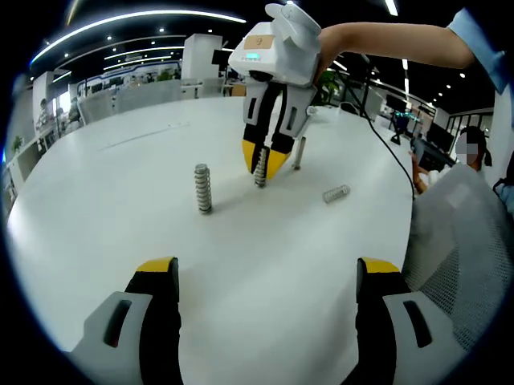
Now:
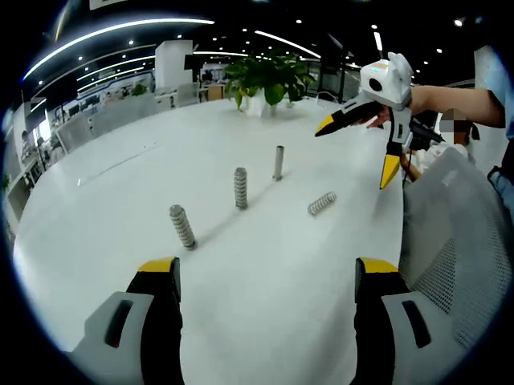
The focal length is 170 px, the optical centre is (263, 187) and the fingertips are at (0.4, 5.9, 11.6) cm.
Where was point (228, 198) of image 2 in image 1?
[247, 176]
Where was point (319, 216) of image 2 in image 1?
[332, 205]
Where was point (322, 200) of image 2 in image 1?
[336, 191]
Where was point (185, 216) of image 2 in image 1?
[208, 176]
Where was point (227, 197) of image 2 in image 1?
[246, 175]
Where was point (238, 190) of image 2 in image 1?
[259, 167]
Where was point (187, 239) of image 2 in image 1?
[205, 202]
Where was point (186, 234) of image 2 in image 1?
[205, 196]
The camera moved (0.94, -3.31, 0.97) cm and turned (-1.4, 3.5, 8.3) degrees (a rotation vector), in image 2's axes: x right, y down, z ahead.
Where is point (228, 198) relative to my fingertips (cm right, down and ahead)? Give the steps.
Same point in image 1: (247, 176)
Lens distortion: small
With the camera's turn undone = (247, 176) rotated by (1.4, -3.5, -8.3) degrees = (235, 175)
Shift in y = 175 - 198 = -23 px
Pixels from centre = 175 - 187 = -12 px
Depth = (focal length × move down - pixels from centre × move ahead) / shift = (170 × (-3.31) - (-12) × 0.97) / (-23) = (-562.7 - (-11.64)) / (-23) = -551.06 / (-23) = 24.0 cm
Right of the camera = (x - centre x) × depth / focal length = (228 - 263) × 24.0 / 170 = -4.9 cm
Down from the camera = (y - centre y) × depth / focal length = (198 - 187) × 24.0 / 170 = 1.6 cm
From the fingertips = (right, down, depth) - fingertips = (-4.9, 1.6, 24.0) - (0.4, 5.9, 11.6) = (-5.3, -4.3, 12.4) cm
Would closing now pinch that exact spot? no
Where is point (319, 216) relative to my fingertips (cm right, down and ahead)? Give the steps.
Same point in image 1: (332, 205)
Lens distortion: small
With the camera's turn undone = (332, 205) rotated by (1.4, -3.5, -8.3) degrees = (322, 191)
Shift in y = 191 - 216 = -25 px
Pixels from centre = 191 - 187 = 4 px
Depth = (focal length × move down - pixels from centre × move ahead) / shift = (170 × (-3.31) - 4 × 0.97) / (-25) = (-562.7 - 3.88) / (-25) = -566.58 / (-25) = 22.7 cm
Right of the camera ≈ 7.8 cm
Down from the camera ≈ 4.0 cm
From the fingertips = (right, down, depth) - fingertips = (7.8, 4.0, 22.7) - (0.4, 5.9, 11.6) = (7.4, -1.9, 11.1) cm
Would closing now pinch that exact spot? no
